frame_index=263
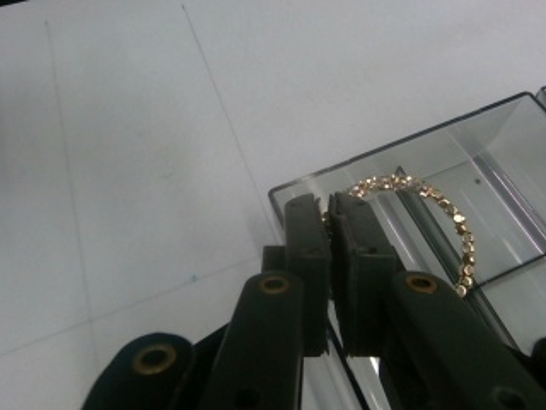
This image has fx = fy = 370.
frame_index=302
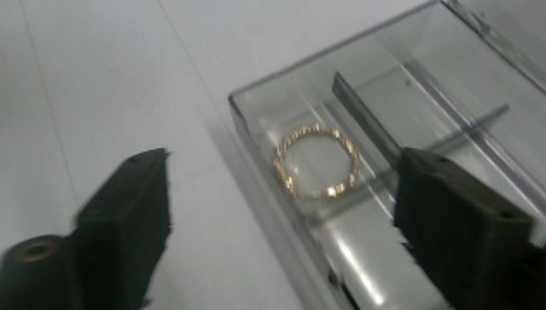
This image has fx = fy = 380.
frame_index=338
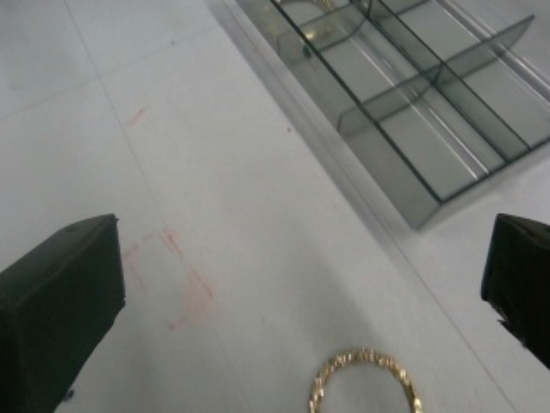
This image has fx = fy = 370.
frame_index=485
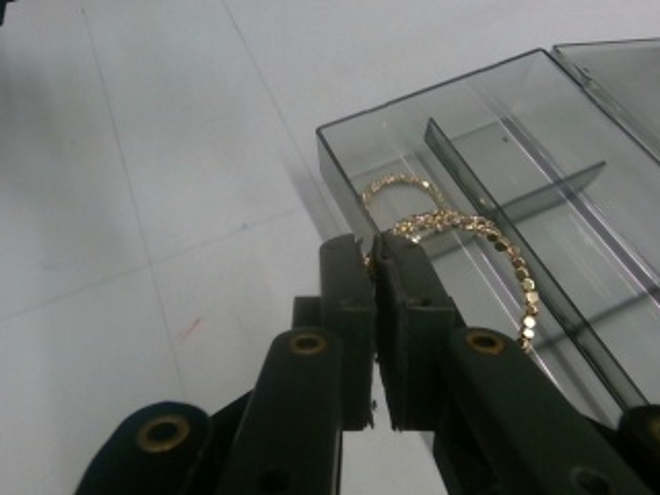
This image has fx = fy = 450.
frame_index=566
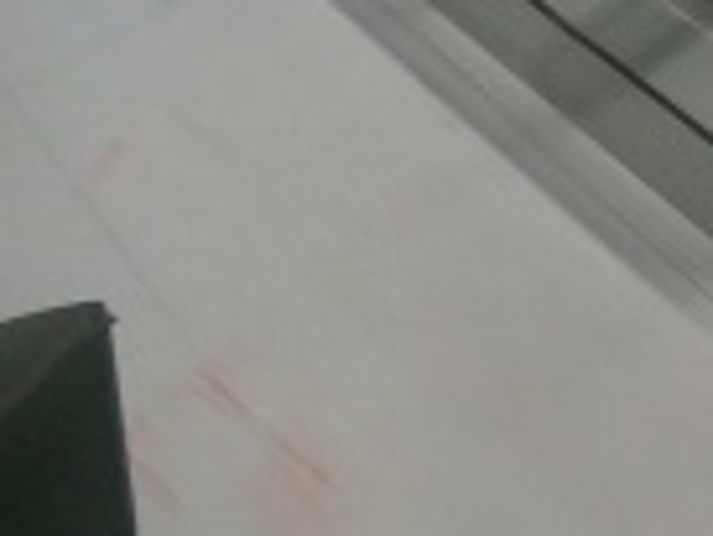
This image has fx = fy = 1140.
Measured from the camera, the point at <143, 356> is 26.4 cm away.
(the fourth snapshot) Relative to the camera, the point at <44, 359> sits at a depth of 19.8 cm.
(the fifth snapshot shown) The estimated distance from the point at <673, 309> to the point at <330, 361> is 7.5 cm.
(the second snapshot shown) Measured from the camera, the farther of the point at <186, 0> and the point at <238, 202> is the point at <186, 0>.
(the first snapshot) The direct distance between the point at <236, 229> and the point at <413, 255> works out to 8.5 cm.
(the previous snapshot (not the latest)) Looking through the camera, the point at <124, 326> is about 20.4 cm away.
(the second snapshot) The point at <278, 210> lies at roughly 19.1 cm from the camera.
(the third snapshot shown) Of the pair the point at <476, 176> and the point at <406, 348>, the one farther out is the point at <476, 176>.
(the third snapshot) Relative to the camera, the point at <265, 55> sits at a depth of 22.3 cm.
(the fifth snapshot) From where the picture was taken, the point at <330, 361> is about 25.0 cm away.
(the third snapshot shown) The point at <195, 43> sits 22.9 cm from the camera.
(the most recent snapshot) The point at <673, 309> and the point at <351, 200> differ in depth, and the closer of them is the point at <673, 309>.
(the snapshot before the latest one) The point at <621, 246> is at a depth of 21.3 cm.
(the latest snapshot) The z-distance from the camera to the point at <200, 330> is 26.3 cm.
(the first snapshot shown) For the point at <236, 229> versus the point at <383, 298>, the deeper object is the point at <236, 229>.
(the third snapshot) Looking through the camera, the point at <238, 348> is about 16.1 cm away.
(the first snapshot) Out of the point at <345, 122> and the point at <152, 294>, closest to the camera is the point at <152, 294>.
